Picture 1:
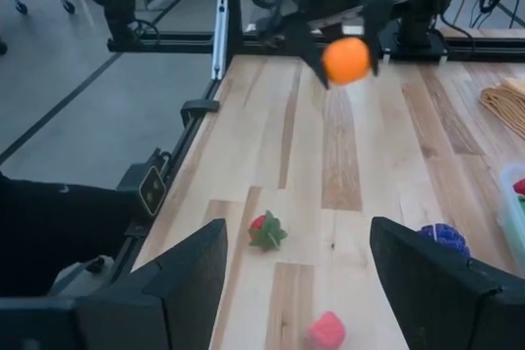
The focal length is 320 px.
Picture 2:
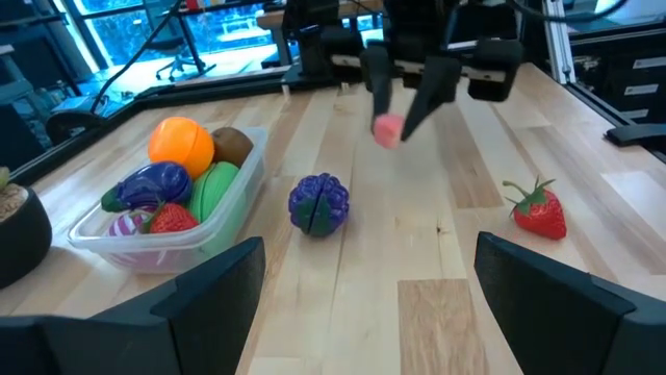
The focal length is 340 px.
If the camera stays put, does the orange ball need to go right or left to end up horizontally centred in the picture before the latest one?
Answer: left
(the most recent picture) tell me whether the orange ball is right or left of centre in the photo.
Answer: left
